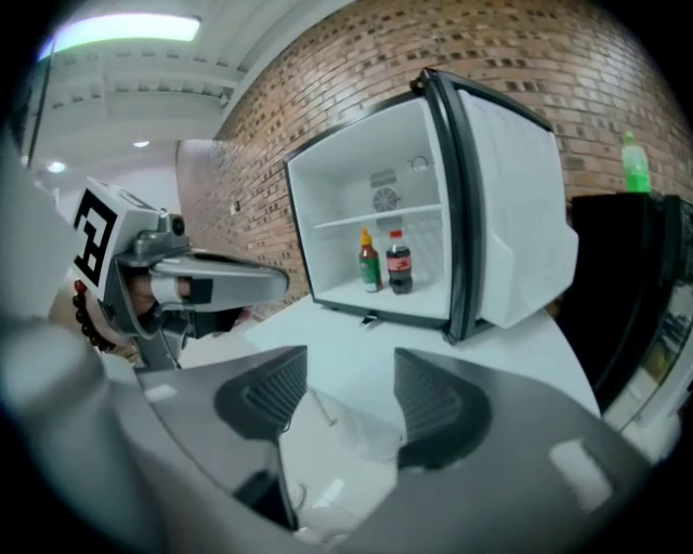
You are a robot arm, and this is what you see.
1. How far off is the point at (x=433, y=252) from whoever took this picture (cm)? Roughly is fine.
The depth is 46 centimetres.
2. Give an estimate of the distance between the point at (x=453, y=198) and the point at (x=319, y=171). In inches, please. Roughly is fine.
I'd say 17 inches.
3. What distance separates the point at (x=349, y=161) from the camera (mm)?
It's about 450 millimetres away.
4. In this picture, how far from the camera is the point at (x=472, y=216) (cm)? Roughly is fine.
Approximately 19 centimetres.
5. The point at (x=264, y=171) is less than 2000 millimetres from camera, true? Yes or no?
Yes
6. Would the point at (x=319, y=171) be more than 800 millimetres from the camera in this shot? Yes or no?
No
